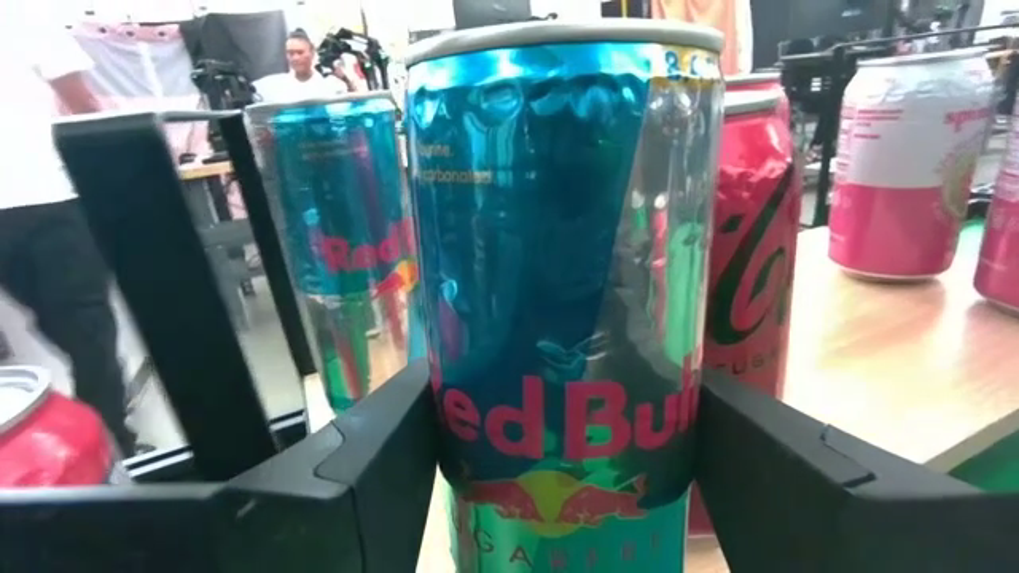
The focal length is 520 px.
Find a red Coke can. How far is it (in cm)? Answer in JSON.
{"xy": [749, 239], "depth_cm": 11.3}
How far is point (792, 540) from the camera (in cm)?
6.7
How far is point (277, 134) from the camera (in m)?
0.172
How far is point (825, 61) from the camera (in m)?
3.586
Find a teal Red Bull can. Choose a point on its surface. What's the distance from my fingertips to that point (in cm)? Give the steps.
Where the fingertips would meet: pixel (561, 381), depth ≈ 11.0 cm
Teal Red Bull can: pixel (556, 287), depth ≈ 6.9 cm
Ahead = object depth - fingertip depth = 6.9 - 11.0 = -4.1 cm
Right of the fingertips ≈ -0.4 cm
Down from the fingertips ≈ -2.0 cm
Straight-line distance = sqrt(ahead^2 + right^2 + down^2) = sqrt((-4.1)^2 + (-0.4)^2 + (-2.0)^2) = 4.6 cm
